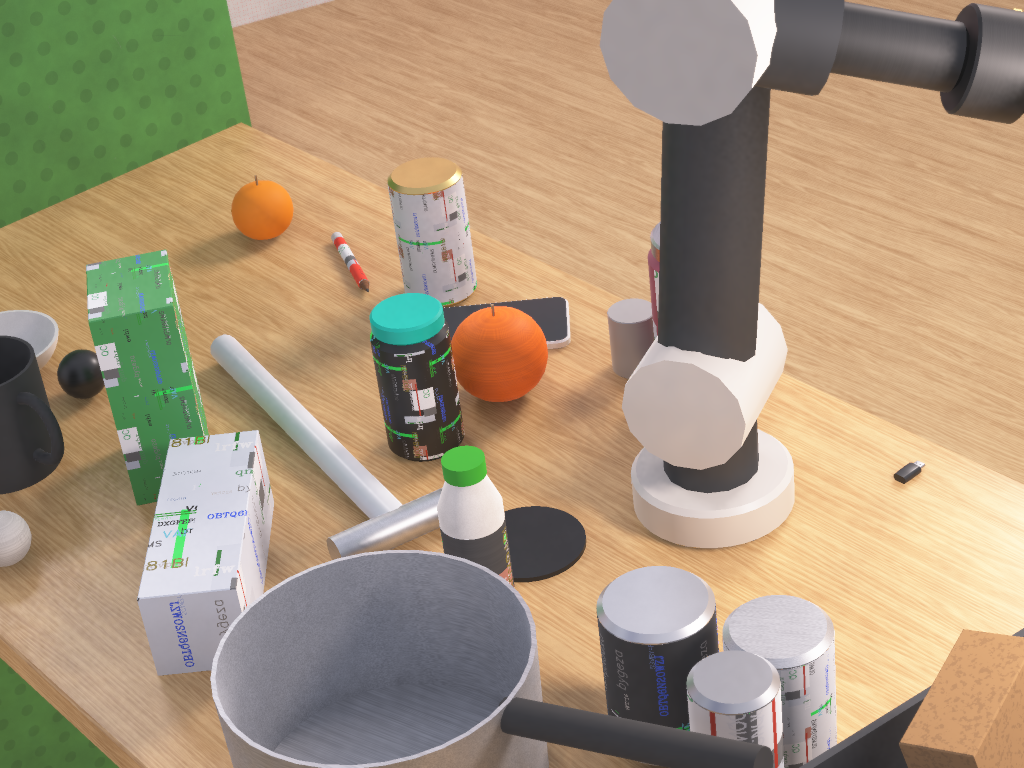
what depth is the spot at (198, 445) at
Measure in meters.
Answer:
About 1.48 meters.
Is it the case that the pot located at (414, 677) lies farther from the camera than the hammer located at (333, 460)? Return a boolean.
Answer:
False
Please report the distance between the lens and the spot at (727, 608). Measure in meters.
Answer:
About 1.37 meters.
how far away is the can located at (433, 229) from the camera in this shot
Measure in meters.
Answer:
About 1.71 meters.
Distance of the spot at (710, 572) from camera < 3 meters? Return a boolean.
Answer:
True
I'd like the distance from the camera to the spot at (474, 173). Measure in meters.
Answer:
About 3.65 meters.
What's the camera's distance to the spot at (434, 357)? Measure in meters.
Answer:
About 1.50 meters.
